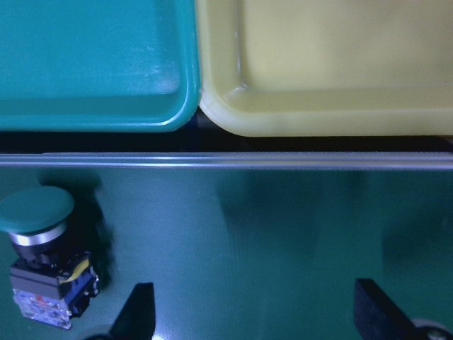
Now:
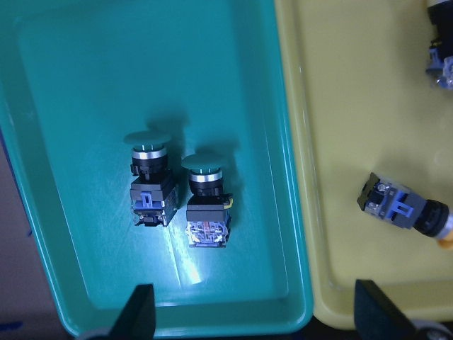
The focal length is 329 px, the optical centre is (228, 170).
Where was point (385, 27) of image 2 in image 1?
out of view
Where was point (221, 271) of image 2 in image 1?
[97, 50]
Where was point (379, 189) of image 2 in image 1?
out of view
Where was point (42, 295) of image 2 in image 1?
out of view
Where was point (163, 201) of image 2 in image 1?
out of view
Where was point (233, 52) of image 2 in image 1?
out of view
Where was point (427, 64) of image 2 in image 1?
out of view
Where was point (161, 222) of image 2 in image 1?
out of view
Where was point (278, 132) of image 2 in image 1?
out of view
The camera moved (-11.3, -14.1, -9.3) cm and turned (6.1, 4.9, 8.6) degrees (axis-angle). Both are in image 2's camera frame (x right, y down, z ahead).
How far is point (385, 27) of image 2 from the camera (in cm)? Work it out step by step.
In image 1: out of view, so can't triangulate
Depth by eye ≈ 25.6 cm
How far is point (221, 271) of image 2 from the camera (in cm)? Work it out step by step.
In image 1: (97, 50)
Lens distortion: small
With the camera's turn undone = (97, 50) rotated by (-6.1, -4.9, -8.6) degrees = (53, 107)
Disparity in x = 53 − 221 = -168 px
Pixels from centre = 53 − 228 = -175 px
Depth = (focal length × move right − pixels from centre × move ahead) / disparity = (329 × (-11.3) − (-175) × (-9.3)) / (-168) = (-3717.7 − 1627.5) / (-168) = -5345.2 / (-168) = 31.8 cm
